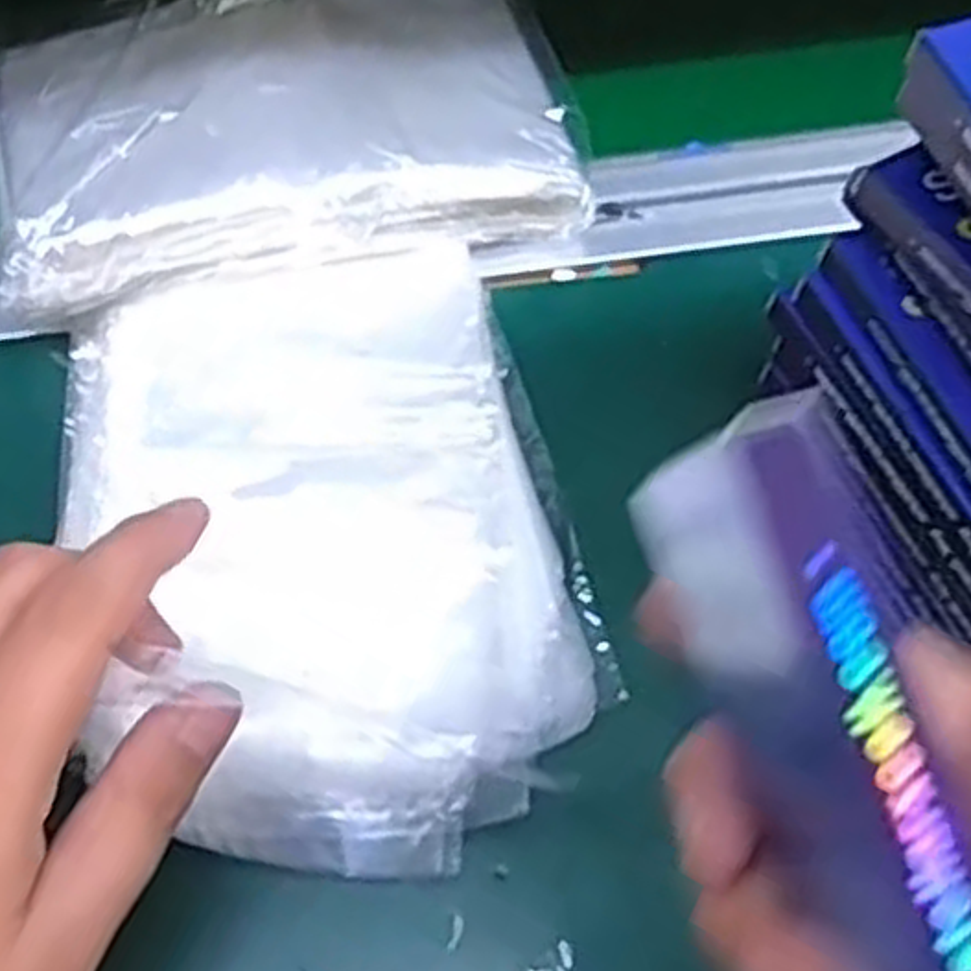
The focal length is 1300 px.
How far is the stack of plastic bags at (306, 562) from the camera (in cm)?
36.2
